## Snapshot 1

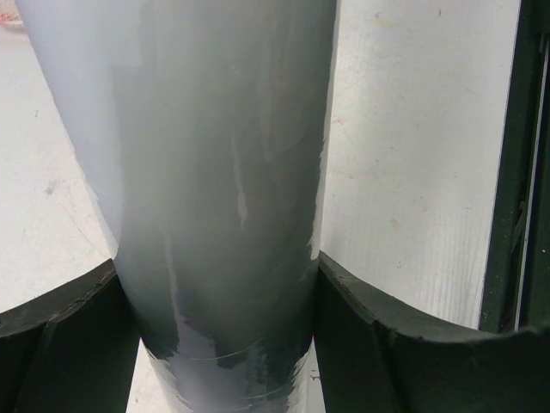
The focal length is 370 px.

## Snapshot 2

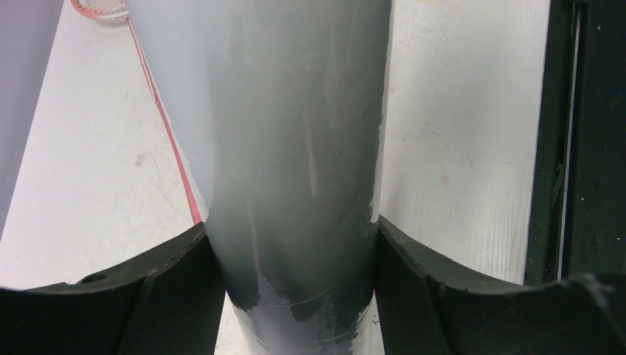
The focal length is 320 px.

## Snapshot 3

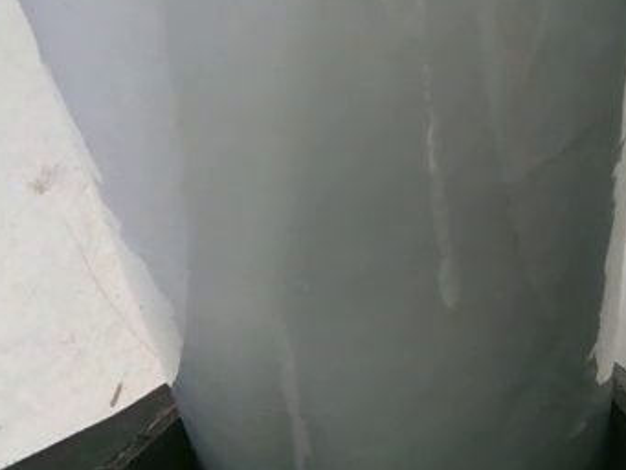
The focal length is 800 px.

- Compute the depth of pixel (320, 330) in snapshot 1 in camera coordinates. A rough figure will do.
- Approximately 5 in
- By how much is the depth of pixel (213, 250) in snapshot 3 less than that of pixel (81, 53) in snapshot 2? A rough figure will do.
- 16 in
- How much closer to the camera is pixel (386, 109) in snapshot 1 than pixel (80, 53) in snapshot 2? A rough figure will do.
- 7 in
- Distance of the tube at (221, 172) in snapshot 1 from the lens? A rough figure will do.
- Approximately 3 in
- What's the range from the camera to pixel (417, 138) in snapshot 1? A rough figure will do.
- Approximately 13 in
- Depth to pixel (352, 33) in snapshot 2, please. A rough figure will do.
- Approximately 3 in
